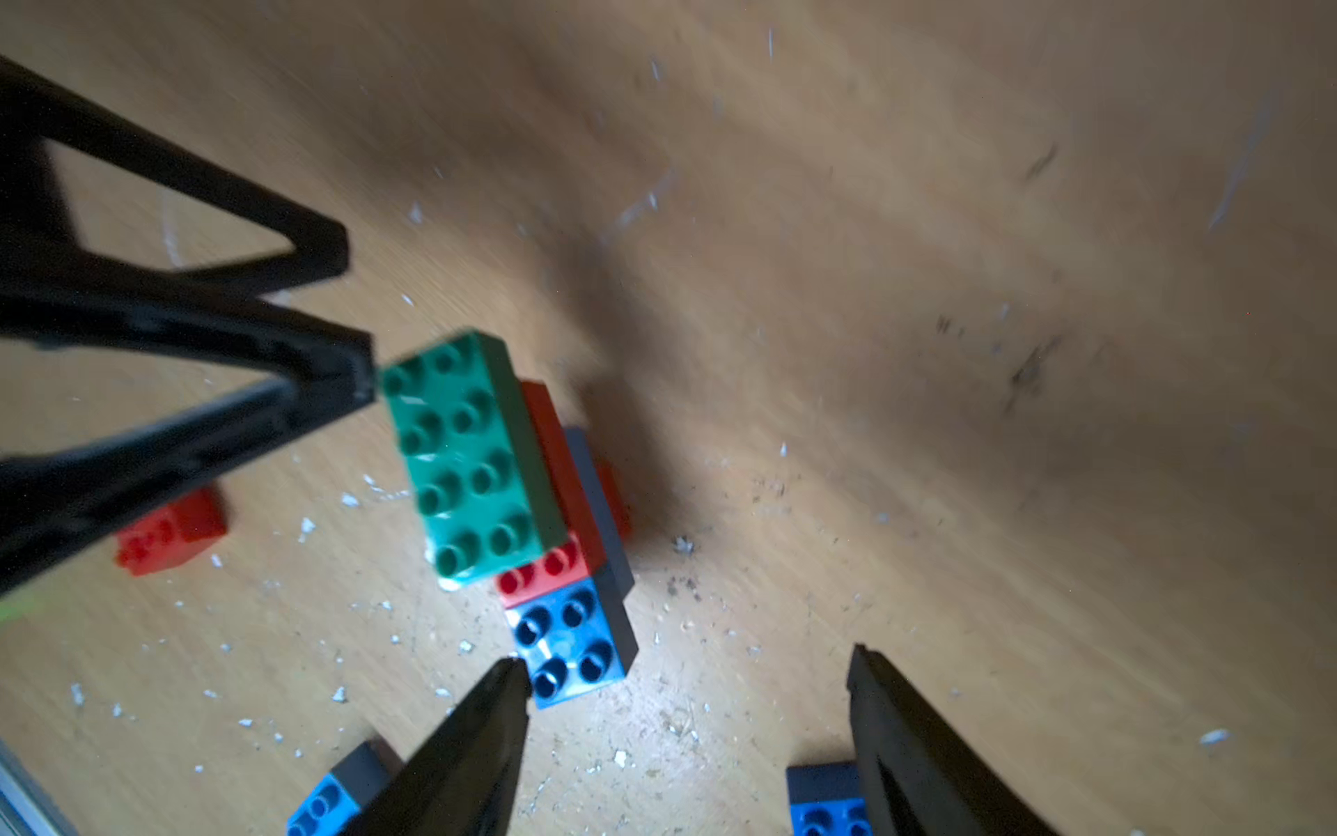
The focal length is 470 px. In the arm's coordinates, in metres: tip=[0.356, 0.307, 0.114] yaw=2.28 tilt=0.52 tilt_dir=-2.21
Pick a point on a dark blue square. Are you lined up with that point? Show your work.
Dark blue square: pixel (570, 641)
Where the gripper would land: (705, 556)
Gap right in the image ≈ -0.038 m
Gap up in the image ≈ -0.014 m
Image right, in the arm's axes = (cos(yaw), sin(yaw)) = (cos(2.28), sin(2.28)) = (-0.651, 0.759)
Image up, in the arm's axes = (-sin(yaw), cos(yaw)) = (-0.759, -0.651)
Move = gap right × image right + gap up × image up = -0.038 × (-0.651, 0.759) + (-0.014) × (-0.759, -0.651) = (0.035, -0.020) m
New position = tip + move = (0.356, 0.307) + (0.035, -0.020) = (0.391, 0.287) m
Distance to move = √(0.035² + (-0.020)²) = 0.040 m
Lined up (within 0.02 m)? 0.040 ≥ 0.02, so no
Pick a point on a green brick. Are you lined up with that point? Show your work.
Green brick: pixel (471, 456)
Where the gripper would land: (705, 556)
Gap right in the image ≈ -0.060 m
Gap up in the image ≈ 0.041 m
Image right, in the arm's axes = (cos(yaw), sin(yaw)) = (cos(2.28), sin(2.28)) = (-0.651, 0.759)
Image up, in the arm's axes = (-sin(yaw), cos(yaw)) = (-0.759, -0.651)
Move = gap right × image right + gap up × image up = -0.060 × (-0.651, 0.759) + 0.041 × (-0.759, -0.651) = (0.008, -0.072) m
New position = tip + move = (0.356, 0.307) + (0.008, -0.072) = (0.364, 0.235) m
Distance to move = √(0.008² + (-0.072)²) = 0.072 m
Lined up (within 0.02 m)? 0.072 ≥ 0.02, so no
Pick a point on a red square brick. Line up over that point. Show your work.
Red square brick: pixel (170, 533)
Where the gripper would land: (705, 556)
Gap right in the image ≈ -0.247 m
Gap up in the image ≈ 0.002 m
Image right, in the arm's axes = (cos(yaw), sin(yaw)) = (cos(2.28), sin(2.28)) = (-0.651, 0.759)
Image up, in the arm's axes = (-sin(yaw), cos(yaw)) = (-0.759, -0.651)
Move = gap right × image right + gap up × image up = -0.247 × (-0.651, 0.759) + 0.002 × (-0.759, -0.651) = (0.159, -0.189) m
New position = tip + move = (0.356, 0.307) + (0.159, -0.189) = (0.515, 0.118) m
Distance to move = √(0.159² + (-0.189)²) = 0.247 m
Already lined up (within 0.02 m)? 0.247 ≥ 0.02, so no
